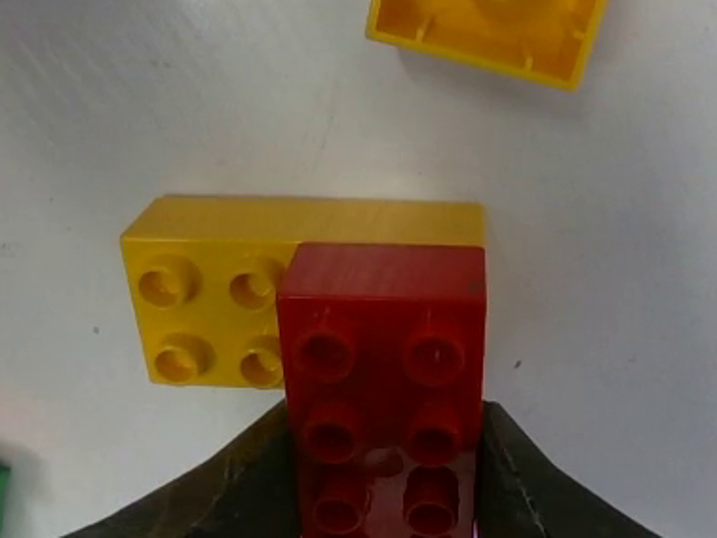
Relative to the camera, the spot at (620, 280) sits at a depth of 144 millimeters.
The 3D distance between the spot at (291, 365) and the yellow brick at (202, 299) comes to 26 millimeters.
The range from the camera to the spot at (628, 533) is 78 millimeters.
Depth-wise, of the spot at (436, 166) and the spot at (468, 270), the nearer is the spot at (468, 270).
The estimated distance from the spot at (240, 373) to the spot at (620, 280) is 76 millimeters.
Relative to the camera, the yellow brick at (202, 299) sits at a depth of 137 millimeters.
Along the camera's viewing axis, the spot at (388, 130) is 138 millimeters out.
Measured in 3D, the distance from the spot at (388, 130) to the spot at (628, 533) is 84 millimeters.
